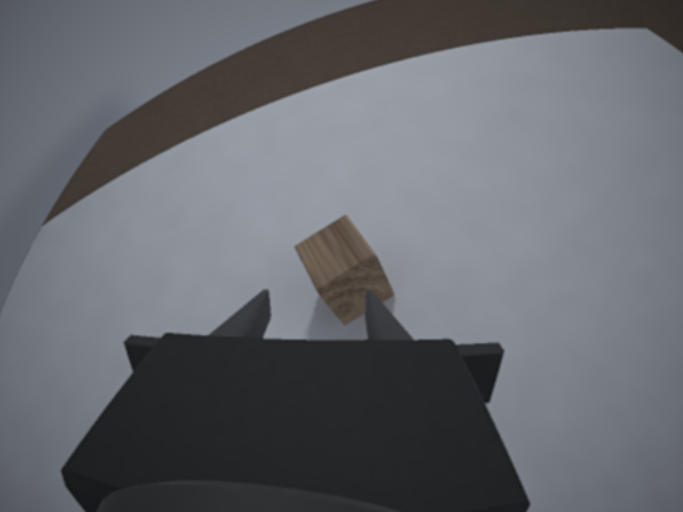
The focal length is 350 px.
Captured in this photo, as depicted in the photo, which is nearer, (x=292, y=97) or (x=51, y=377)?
(x=51, y=377)

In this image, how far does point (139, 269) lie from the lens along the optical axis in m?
0.345

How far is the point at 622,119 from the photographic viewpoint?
234 mm

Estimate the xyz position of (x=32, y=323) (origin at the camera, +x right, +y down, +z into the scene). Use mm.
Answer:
(-480, 103, 396)

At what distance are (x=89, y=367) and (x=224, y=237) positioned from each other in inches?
7.93

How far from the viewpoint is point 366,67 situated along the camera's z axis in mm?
2327

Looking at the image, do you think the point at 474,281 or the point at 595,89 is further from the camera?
the point at 595,89

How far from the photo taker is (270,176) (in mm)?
348

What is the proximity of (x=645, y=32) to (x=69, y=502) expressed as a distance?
2.887ft

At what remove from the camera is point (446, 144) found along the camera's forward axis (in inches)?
11.26

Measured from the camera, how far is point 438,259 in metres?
0.225

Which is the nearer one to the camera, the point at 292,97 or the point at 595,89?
the point at 595,89

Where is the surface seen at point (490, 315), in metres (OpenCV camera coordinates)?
(0.086, 0.034, 0.190)

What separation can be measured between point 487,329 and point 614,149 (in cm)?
19.3

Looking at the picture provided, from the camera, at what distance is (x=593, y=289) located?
173 mm

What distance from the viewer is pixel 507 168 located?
0.248m

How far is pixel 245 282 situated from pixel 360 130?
0.187m
